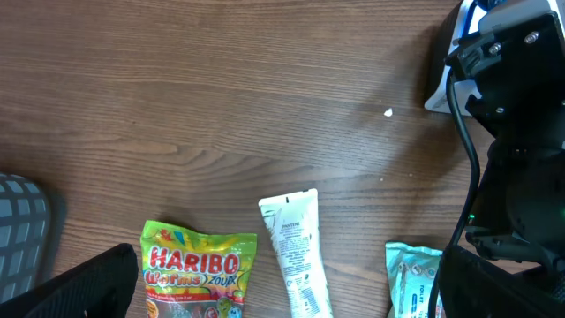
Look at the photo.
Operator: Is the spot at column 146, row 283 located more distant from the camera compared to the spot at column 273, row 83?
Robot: no
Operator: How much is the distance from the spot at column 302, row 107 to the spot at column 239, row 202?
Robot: Close to 0.154 m.
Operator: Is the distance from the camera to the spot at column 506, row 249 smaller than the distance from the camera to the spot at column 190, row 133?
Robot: yes
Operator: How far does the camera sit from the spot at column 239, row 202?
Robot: 0.385 m.
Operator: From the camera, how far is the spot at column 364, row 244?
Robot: 0.371 m.
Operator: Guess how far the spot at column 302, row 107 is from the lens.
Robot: Around 0.391 m.
